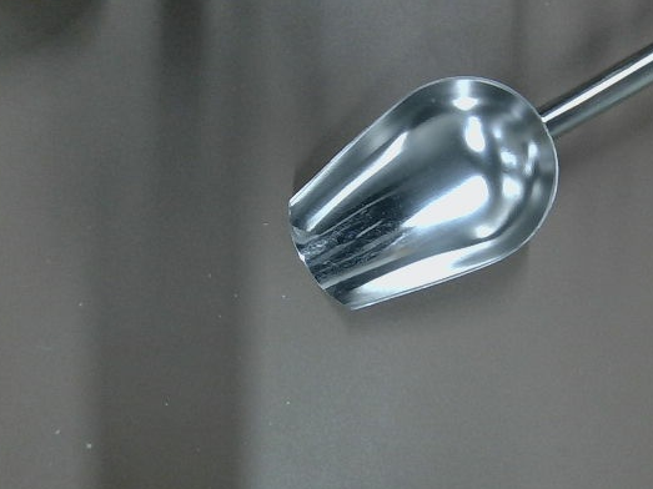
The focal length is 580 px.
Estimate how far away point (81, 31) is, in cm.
31.8
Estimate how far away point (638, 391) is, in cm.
35.0
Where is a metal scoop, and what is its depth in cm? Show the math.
Position in the image: (446, 185)
Edge pixels: (457, 78), (553, 199)
Apparent size = √((553 − 457)² + (199 − 78)²) = 154 px
Actual size ≈ 8.0 cm
Distance from the camera = focal length × actual size ÷ apparent size = 580 × 8.0 ÷ 154 = 30.1 cm
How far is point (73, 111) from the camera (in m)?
0.32
